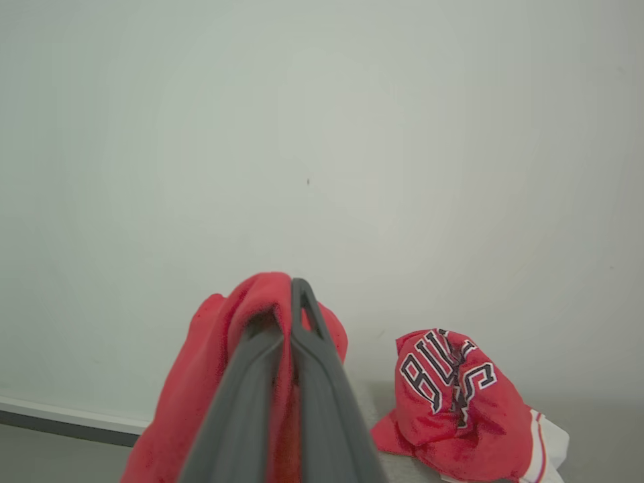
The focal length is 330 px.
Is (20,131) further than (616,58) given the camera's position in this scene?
No

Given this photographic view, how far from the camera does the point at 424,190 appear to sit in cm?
53.9

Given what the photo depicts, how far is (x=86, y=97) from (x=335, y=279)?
0.480 meters

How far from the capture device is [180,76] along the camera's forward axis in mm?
471

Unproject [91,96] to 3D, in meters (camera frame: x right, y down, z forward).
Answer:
(-0.346, -0.220, 0.463)

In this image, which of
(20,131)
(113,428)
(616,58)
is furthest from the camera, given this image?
(113,428)

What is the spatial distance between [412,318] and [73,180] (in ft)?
2.024

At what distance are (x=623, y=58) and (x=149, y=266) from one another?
2.660ft

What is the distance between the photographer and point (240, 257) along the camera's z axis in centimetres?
53.6

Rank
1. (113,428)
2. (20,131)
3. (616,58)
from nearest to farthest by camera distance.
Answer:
1. (20,131)
2. (616,58)
3. (113,428)

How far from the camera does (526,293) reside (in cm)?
59.6

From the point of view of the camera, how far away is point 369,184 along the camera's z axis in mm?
530

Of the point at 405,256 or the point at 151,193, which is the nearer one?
the point at 151,193

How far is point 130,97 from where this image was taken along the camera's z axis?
1.540 ft

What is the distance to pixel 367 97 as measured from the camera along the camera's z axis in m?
0.501

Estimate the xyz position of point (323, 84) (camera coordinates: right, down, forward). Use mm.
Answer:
(0, -229, 492)

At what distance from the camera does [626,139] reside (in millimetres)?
548

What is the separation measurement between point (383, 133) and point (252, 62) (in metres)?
0.217

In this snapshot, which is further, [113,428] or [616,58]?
[113,428]

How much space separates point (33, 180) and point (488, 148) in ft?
2.374

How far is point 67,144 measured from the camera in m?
0.473

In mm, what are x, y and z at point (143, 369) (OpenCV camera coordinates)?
(-339, 242, 565)

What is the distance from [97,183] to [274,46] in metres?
0.343
